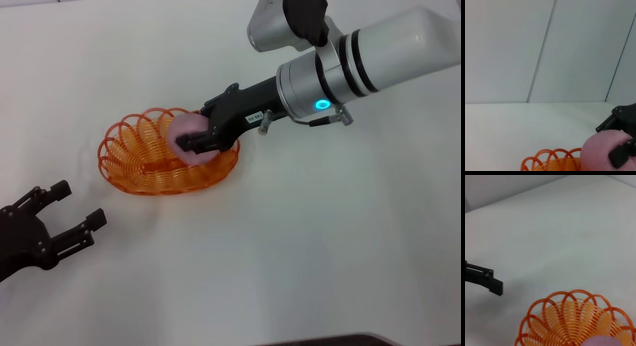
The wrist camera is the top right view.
The camera's distance to the peach @ <603, 161> comes out to 11.0 in.
The distance from the camera to the spot at <563, 6> is 24.0 in.
In this image, the spot at <567, 137> is behind the spot at <632, 121> by roughly 7.4 in.
In this image, the depth of the spot at <499, 167> is roughly 13.4 in.
